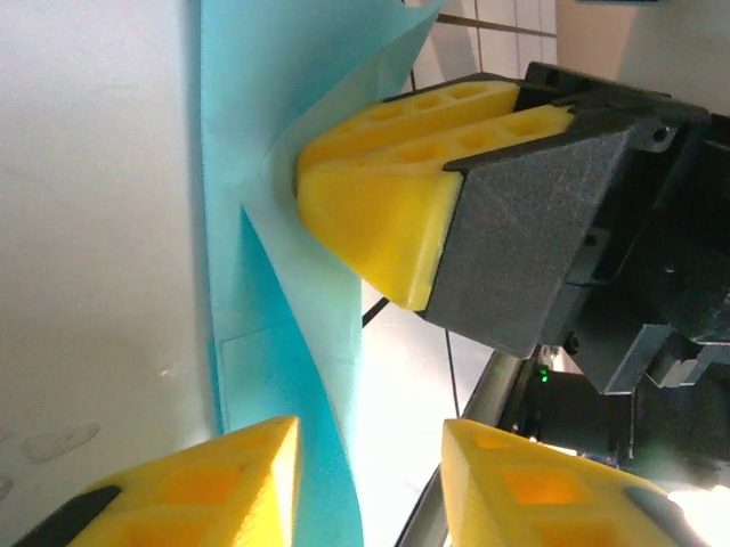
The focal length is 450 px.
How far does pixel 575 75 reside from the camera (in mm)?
127

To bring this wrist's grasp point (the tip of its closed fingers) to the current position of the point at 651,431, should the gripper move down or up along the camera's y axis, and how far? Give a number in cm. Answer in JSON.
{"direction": "down", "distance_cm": 7.1}

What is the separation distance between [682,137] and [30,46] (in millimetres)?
122

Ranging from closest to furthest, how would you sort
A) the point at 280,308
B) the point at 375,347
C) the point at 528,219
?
the point at 528,219 → the point at 280,308 → the point at 375,347

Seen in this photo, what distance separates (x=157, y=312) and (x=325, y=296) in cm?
4.7

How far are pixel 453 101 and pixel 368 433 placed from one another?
11.5 cm

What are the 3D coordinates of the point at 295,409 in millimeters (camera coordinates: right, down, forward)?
(-19, 37, 126)

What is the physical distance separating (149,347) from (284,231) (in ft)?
0.143

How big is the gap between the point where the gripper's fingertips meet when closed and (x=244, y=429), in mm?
26

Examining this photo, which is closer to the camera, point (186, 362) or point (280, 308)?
point (186, 362)

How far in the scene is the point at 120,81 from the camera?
0.081 m

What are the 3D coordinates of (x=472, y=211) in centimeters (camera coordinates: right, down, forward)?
(2.2, -1.3, 9.1)

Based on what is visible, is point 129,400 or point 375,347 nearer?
point 129,400

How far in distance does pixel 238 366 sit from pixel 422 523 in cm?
14.7

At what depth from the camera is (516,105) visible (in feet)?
0.398

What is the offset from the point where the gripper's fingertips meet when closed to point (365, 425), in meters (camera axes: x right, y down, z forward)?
(0.000, 0.019, 0.067)

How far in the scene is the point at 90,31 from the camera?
7.7 centimetres

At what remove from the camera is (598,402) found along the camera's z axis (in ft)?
1.102

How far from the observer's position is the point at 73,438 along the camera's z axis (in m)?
0.077

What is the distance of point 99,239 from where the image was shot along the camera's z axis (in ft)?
0.260

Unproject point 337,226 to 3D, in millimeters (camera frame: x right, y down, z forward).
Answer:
(-6, -12, 105)

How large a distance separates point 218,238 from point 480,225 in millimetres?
58

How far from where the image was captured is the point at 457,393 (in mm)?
244

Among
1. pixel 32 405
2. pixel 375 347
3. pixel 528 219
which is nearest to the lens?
pixel 32 405

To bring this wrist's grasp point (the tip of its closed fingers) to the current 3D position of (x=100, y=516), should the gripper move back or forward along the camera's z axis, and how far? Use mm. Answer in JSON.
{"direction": "back", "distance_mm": 36}

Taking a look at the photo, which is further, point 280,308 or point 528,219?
point 280,308

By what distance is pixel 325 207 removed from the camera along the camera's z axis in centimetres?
10.5
